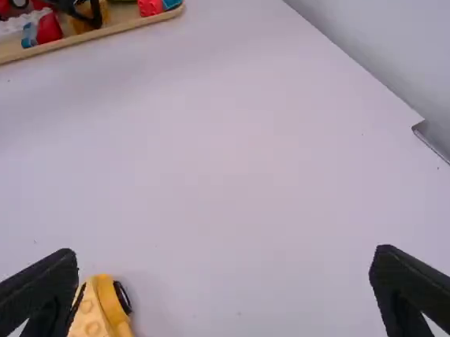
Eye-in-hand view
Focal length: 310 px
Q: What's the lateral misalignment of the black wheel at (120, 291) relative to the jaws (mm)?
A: 81 millimeters left, roughly.
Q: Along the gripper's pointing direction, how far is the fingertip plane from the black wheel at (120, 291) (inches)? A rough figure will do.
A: 4 inches or so.
